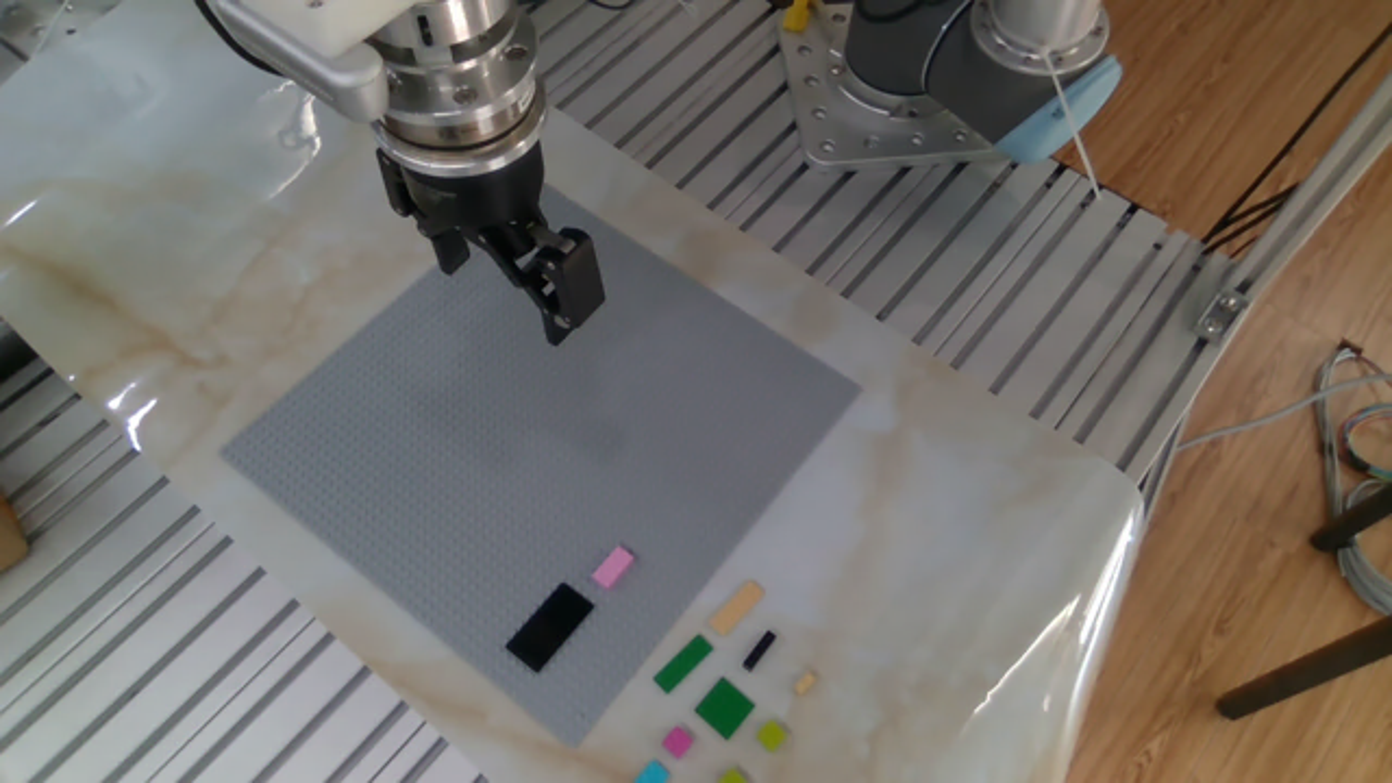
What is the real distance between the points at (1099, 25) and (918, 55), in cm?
16.6
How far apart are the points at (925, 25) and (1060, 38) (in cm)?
14.1
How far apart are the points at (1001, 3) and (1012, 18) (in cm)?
1.5
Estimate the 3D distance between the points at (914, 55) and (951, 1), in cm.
5.5
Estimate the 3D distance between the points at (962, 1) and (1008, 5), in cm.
9.8
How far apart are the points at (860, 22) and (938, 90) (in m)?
0.106
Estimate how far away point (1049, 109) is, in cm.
85.1
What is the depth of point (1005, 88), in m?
0.857
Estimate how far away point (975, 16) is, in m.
0.855
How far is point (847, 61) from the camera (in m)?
1.017
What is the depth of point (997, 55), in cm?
83.8
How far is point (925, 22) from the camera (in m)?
0.906
